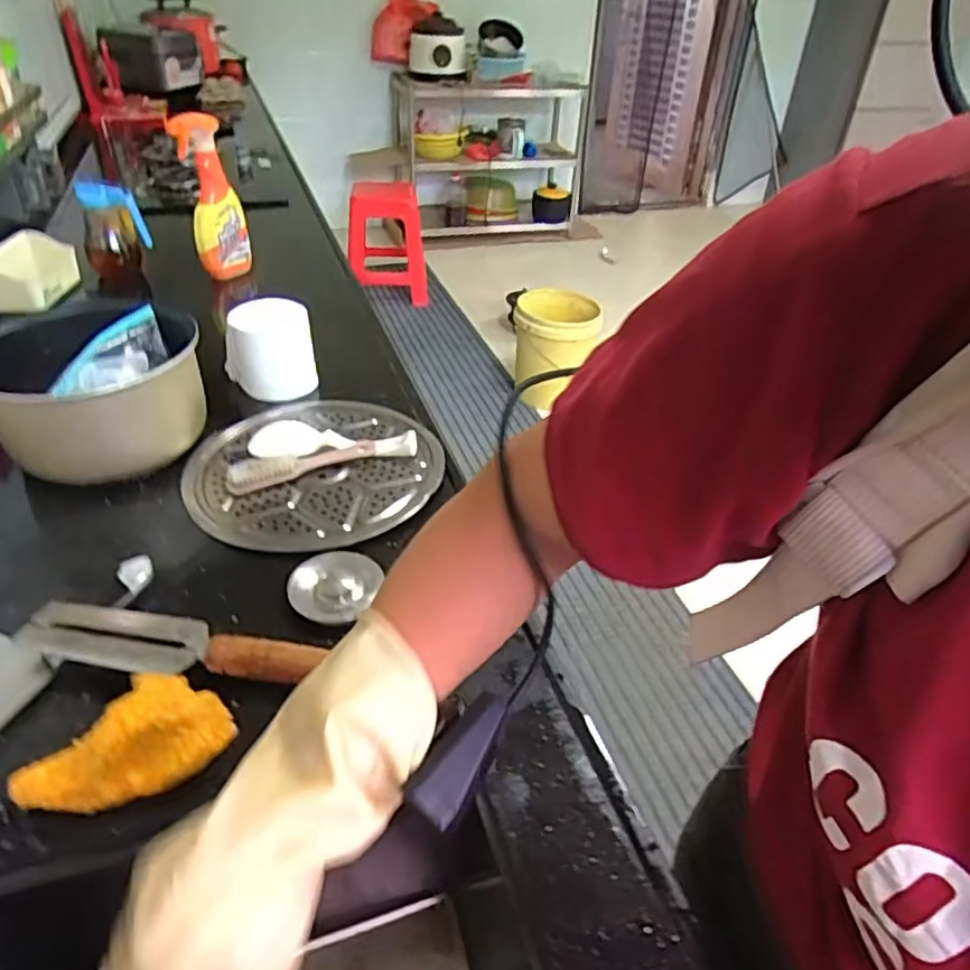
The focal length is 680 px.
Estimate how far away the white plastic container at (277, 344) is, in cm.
89.2
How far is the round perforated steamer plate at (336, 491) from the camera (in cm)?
77.1
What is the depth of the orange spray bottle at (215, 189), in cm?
116.6
